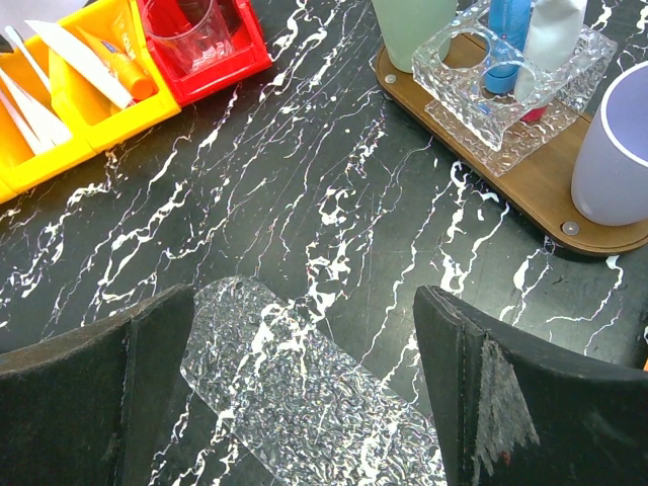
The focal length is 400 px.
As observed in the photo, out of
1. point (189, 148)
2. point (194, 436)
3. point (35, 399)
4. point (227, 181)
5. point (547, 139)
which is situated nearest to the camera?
point (35, 399)

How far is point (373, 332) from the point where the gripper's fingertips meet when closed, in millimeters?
217

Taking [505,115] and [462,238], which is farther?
[462,238]

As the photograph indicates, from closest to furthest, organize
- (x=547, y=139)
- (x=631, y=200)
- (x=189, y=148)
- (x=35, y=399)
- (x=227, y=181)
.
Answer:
(x=35, y=399)
(x=631, y=200)
(x=547, y=139)
(x=227, y=181)
(x=189, y=148)

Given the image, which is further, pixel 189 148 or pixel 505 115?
pixel 189 148

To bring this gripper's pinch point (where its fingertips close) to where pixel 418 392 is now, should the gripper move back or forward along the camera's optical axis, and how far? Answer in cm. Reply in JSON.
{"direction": "forward", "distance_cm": 17.7}

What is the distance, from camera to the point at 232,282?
40.4 centimetres

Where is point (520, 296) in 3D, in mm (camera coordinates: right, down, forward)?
(163, 41, 330)

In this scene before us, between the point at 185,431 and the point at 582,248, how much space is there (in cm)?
37.4

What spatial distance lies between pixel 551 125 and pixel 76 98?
1.673 feet

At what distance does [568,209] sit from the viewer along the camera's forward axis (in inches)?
12.45

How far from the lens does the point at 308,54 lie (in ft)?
1.58

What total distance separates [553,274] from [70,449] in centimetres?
34.9

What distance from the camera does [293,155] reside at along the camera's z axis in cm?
43.6

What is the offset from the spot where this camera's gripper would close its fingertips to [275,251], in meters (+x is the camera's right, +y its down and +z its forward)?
(-0.041, -0.012, 0.254)

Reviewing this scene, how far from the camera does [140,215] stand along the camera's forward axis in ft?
1.53

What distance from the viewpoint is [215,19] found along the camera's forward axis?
0.44m

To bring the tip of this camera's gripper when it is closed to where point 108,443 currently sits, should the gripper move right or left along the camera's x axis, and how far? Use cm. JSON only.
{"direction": "left", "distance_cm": 3.9}

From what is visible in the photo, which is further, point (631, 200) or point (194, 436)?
point (194, 436)

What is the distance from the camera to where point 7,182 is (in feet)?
1.59

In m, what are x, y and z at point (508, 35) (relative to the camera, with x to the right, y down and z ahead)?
(0.138, -0.158, 0.296)

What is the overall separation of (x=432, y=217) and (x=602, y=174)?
0.14 meters

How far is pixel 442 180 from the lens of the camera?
15.03 inches

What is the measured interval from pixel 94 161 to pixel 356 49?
0.36 metres

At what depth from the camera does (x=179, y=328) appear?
13.2cm

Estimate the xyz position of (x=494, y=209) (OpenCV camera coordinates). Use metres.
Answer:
(0.154, -0.034, 0.360)

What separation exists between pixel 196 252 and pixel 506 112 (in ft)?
1.05
